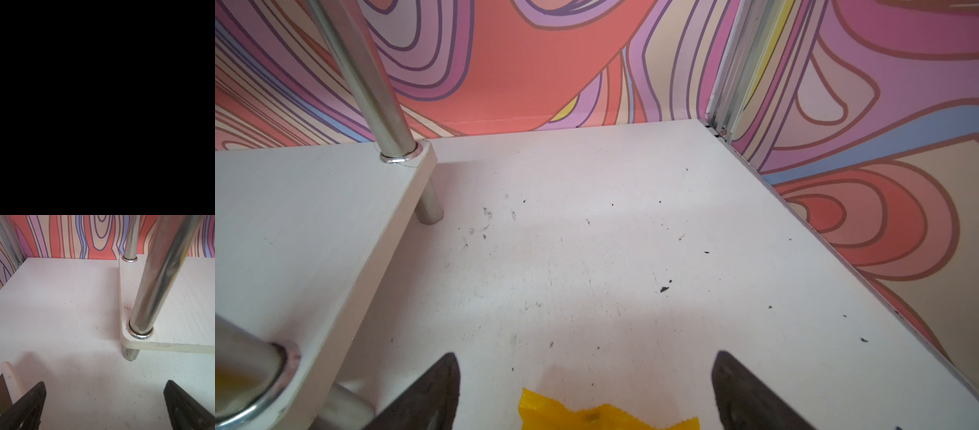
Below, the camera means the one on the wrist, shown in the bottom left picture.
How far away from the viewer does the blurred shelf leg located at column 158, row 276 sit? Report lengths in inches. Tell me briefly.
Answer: Estimated at 3.3 inches.
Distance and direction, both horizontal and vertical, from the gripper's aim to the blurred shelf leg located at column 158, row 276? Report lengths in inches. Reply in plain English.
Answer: Needs 1.5 inches to the right and 3.0 inches up to point at the blurred shelf leg located at column 158, row 276.
